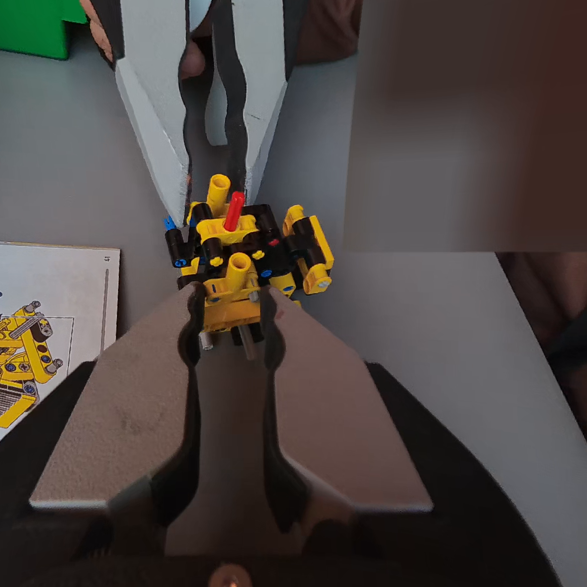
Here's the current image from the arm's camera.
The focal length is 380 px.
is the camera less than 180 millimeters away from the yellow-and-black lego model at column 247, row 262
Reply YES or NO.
YES
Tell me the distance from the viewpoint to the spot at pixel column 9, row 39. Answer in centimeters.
21.6 centimeters
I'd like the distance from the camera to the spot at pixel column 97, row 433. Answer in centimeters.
6.8 centimeters
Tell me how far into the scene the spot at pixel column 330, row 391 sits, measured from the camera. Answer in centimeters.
8.7 centimeters
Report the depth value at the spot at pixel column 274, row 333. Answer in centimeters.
10.5 centimeters
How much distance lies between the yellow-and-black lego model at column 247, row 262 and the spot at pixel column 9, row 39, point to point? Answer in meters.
0.219 meters
